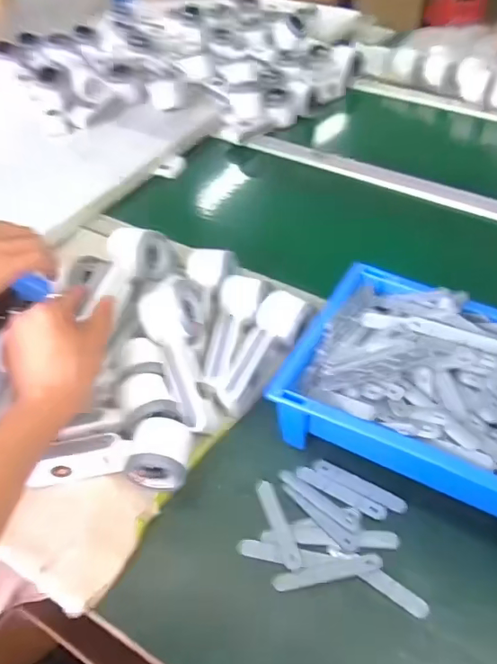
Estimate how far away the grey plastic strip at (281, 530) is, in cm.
47.9
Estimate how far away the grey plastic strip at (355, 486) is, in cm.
50.7
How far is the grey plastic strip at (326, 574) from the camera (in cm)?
45.2
